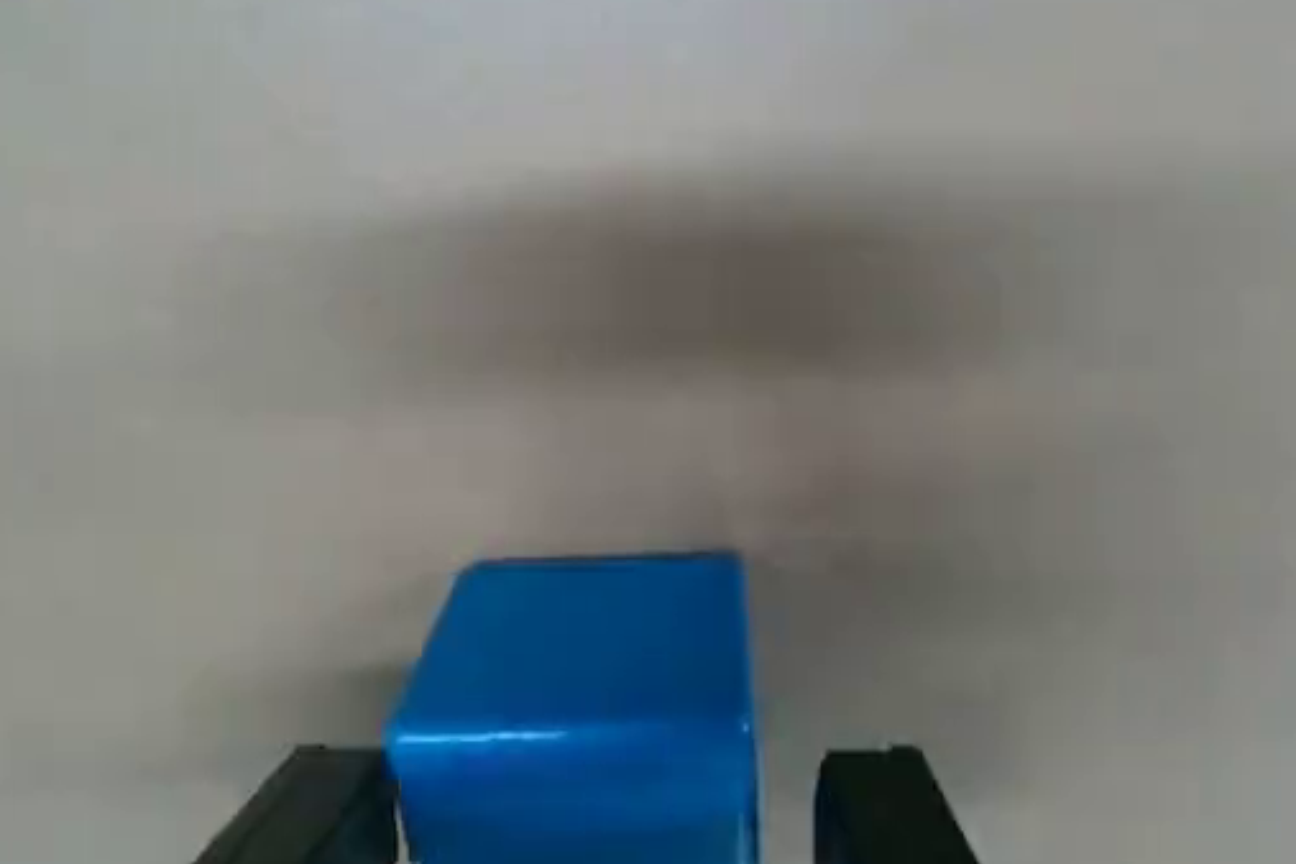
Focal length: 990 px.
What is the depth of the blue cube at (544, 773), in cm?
13.0
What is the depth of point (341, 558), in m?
0.176
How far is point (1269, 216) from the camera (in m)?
0.151
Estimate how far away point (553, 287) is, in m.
0.157
